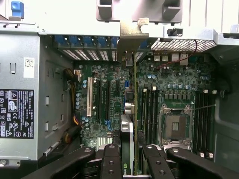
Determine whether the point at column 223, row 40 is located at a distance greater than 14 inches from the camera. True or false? False.
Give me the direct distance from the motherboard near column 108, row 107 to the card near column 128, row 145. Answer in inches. Approx. 8.1 inches.
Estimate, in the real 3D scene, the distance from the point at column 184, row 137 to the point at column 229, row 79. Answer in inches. Approx. 6.2 inches.
